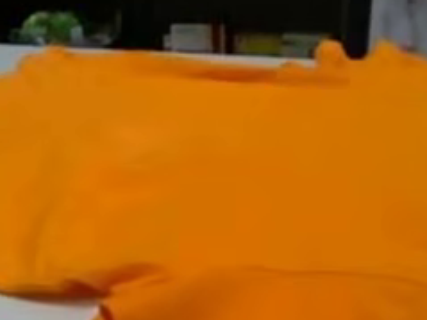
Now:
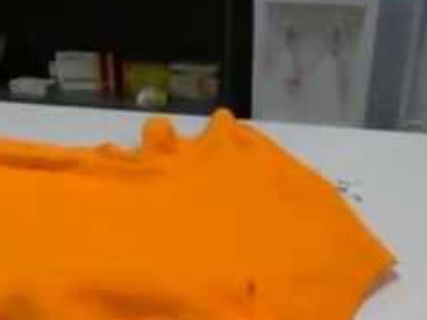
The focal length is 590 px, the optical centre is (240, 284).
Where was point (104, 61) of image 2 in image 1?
[216, 33]
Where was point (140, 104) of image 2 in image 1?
hidden
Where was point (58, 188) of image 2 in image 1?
[247, 118]
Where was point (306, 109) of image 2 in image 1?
hidden
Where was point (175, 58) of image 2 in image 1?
[288, 27]
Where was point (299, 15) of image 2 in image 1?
out of view
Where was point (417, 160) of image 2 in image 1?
out of view
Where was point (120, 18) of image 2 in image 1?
out of view
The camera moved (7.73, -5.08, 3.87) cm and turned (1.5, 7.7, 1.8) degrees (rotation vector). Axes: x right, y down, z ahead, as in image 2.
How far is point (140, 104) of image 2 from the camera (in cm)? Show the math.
In image 1: hidden, so can't triangulate
Depth by eye ≈ 169.6 cm
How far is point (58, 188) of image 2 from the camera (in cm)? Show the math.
In image 1: (247, 118)
Lens distortion: small
With the camera's turn undone = (247, 118) rotated by (-1.5, -7.7, -1.8) degrees = (163, 134)
Parallax in x = 163 - 58 = 105 px
Pixels from centre = 163 - 240 = -77 px
Depth = (focal length · move right - pixels from centre · move ahead) / parallax = (590 · 7.73 - (-77) · 3.87) / 105 = (4560.7 - (-297.99)) / 105 = 4858.69 / 105 = 46.3 cm
